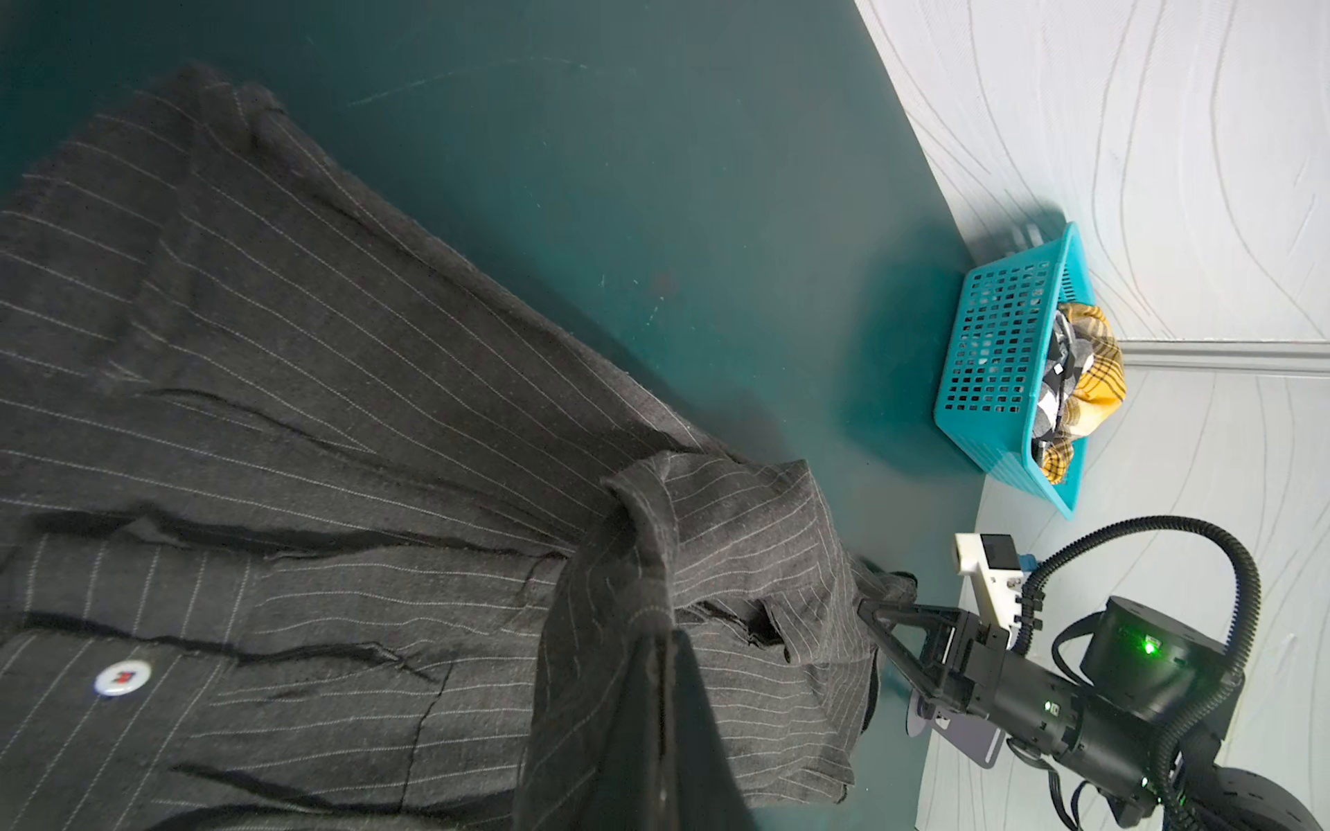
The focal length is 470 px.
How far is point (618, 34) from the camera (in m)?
0.240
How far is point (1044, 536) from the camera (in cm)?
68.5
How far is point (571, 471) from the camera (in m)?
0.240
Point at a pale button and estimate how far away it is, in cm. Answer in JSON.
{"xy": [122, 676], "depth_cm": 14.4}
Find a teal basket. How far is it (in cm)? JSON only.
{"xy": [1013, 292], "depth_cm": 52.5}
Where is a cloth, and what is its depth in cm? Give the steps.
Pixel: (1083, 388)
Endpoints: (1062, 482), (1100, 310)
Size in the image = √((1100 − 1062)² + (482 − 310)²) = 176 px
Actual size ≈ 22.3 cm
Depth = focal length × actual size / size in the image = 470 × 22.3 / 176 = 59.6 cm
